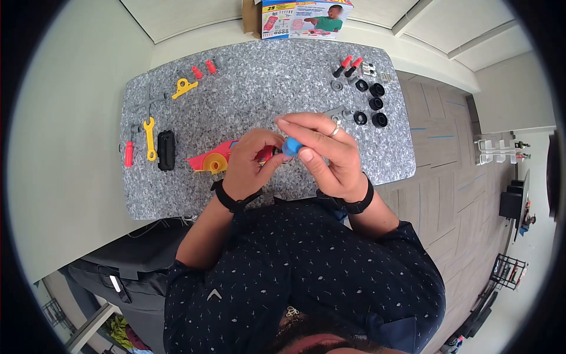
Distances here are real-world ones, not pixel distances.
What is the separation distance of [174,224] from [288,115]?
45.39 inches

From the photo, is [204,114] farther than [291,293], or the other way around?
[204,114]

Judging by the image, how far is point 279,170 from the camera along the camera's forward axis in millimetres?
470

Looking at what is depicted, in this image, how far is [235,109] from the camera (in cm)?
45.1

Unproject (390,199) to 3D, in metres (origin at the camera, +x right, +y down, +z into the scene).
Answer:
(0.827, 0.188, 1.236)

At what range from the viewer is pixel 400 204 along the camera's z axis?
1247 mm

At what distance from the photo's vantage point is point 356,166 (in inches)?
8.58

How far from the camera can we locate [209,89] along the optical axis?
440 mm

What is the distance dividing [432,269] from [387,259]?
0.332 feet

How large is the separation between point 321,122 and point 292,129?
3.8 centimetres

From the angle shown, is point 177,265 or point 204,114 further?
point 204,114

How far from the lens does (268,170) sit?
1.017 feet

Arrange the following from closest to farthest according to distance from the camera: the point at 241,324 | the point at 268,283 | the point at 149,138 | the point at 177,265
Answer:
the point at 241,324 → the point at 268,283 → the point at 177,265 → the point at 149,138

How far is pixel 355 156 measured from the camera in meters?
0.212

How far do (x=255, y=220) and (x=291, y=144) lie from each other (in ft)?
0.771

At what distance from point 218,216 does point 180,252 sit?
0.142 m

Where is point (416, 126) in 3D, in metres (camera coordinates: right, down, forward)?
(1.130, -0.418, 1.222)

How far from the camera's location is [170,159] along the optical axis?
0.426m

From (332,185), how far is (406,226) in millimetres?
278

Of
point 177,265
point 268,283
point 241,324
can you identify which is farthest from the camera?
point 177,265

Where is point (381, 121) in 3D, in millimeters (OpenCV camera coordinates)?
(291, -163, 477)

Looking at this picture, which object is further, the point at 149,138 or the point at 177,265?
the point at 149,138

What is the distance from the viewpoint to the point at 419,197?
4.134ft
